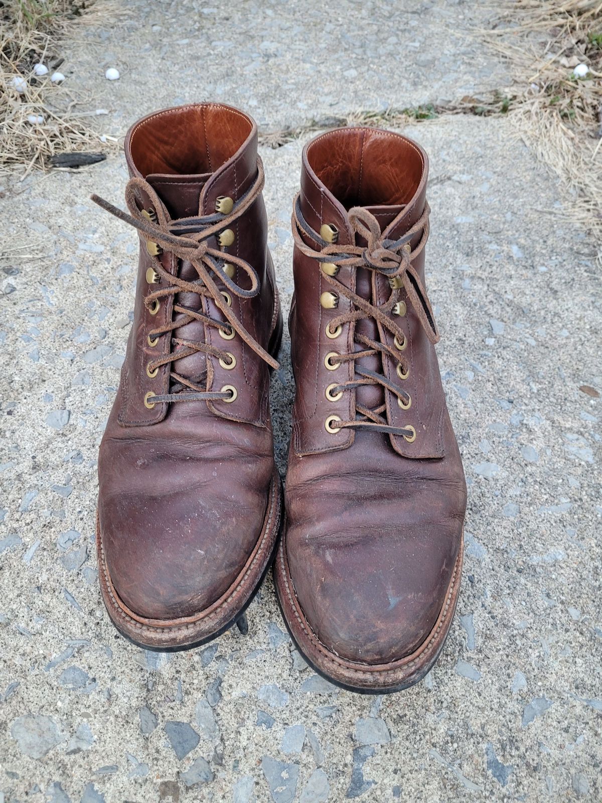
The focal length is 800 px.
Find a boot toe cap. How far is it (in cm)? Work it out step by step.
Position in the image: (373, 592)
Endpoints: (299, 601), (450, 579)
Apparent size = √((450 − 299)² + (601 − 579)²) = 153 px
Actual size ≈ 7.9 cm
Depth = focal length × actual size ÷ apparent size = 800 × 7.9 ÷ 153 = 41.3 cm
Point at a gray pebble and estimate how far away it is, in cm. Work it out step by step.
Position in the image: (35, 734)
Endpoints: (11, 727), (61, 741)
Apparent size = √((61 − 11)² + (741 − 727)²) = 52 px
Actual size ≈ 2.7 cm
Depth = focal length × actual size ÷ apparent size = 800 × 2.7 ÷ 52 = 41.5 cm
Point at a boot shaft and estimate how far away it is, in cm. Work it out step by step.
Position in the image: (324, 296)
Endpoints: (358, 128), (399, 453)
Apparent size = √((399 − 358)² + (453 − 128)²) = 328 px
Actual size ≈ 18.9 cm
Depth = focal length × actual size ÷ apparent size = 800 × 18.9 ÷ 328 = 46.1 cm
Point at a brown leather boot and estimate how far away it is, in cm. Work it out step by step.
Position in the image: (367, 425)
Endpoints: (359, 128), (375, 690)
Apparent size = √((375 − 359)² + (690 − 128)²) = 562 px
Actual size ≈ 31.4 cm
Depth = focal length × actual size ÷ apparent size = 800 × 31.4 ÷ 562 = 44.7 cm
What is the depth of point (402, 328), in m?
0.46
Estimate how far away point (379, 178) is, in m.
0.48
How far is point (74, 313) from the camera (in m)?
0.62
